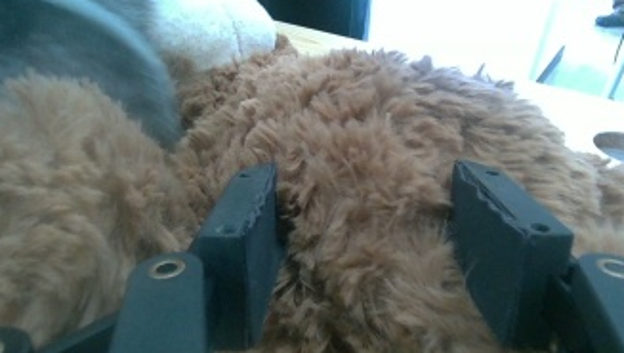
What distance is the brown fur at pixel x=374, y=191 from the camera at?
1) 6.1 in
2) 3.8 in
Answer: 2
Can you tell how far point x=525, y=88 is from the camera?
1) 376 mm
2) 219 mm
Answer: 1
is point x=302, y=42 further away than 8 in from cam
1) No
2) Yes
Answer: 2
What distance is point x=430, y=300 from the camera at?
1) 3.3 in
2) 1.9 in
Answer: 1
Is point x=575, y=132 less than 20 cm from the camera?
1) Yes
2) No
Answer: 2
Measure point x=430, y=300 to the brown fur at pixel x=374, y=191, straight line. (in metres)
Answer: 0.026 m
